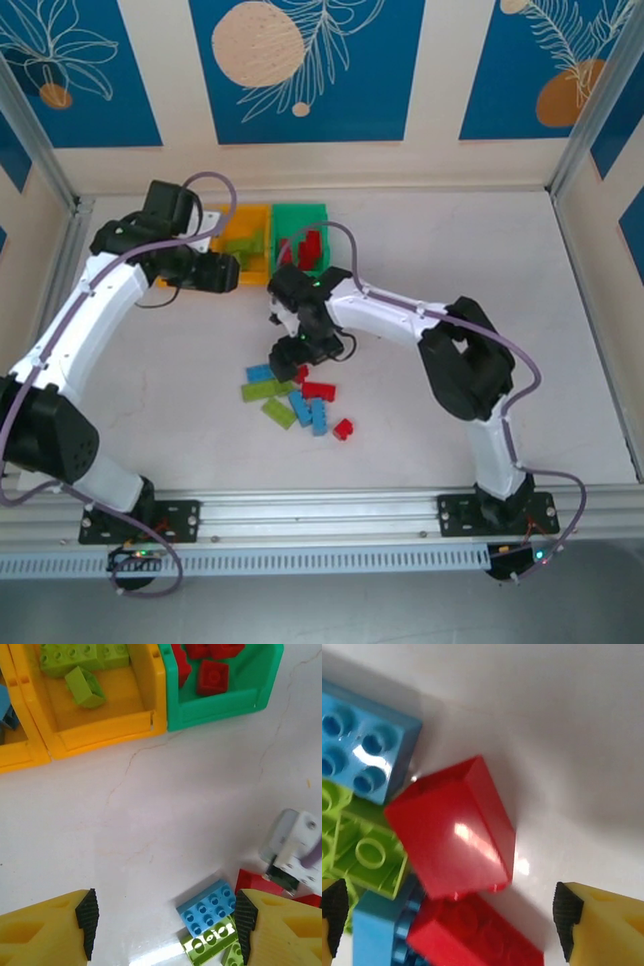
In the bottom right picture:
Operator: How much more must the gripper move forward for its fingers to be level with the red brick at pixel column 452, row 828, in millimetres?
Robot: 7 mm
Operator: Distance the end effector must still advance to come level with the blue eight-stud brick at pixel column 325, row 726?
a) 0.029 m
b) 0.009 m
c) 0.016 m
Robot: a
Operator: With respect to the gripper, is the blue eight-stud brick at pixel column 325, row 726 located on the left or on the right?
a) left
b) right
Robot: a
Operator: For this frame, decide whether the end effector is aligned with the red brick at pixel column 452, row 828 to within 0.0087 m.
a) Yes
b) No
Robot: b
